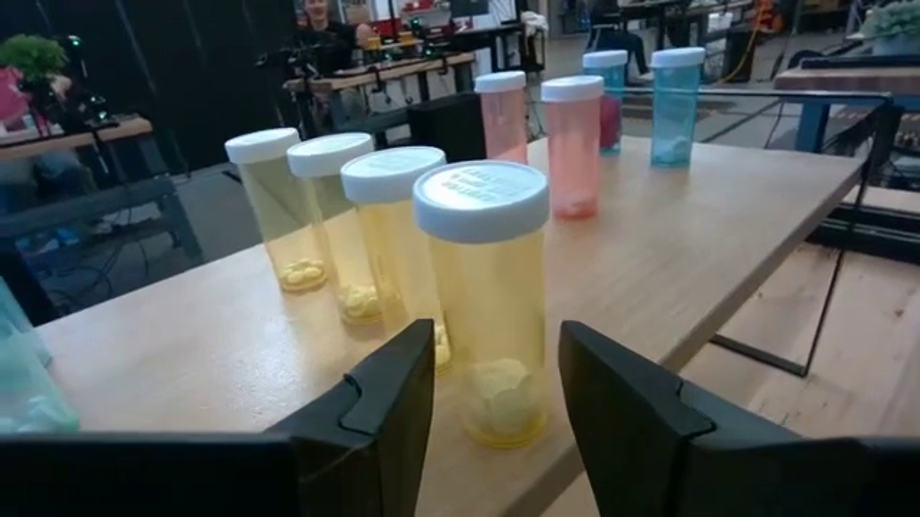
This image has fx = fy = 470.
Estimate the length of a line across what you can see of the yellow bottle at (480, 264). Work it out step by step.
Physical size: about 6.5 cm
Endpoints: (480, 161), (482, 444)
Size in pixels = sqrt((482 - 480)^2 + (444 - 161)^2) = 283 px
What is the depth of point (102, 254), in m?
2.56
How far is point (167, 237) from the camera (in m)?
2.93
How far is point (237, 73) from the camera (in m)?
3.84
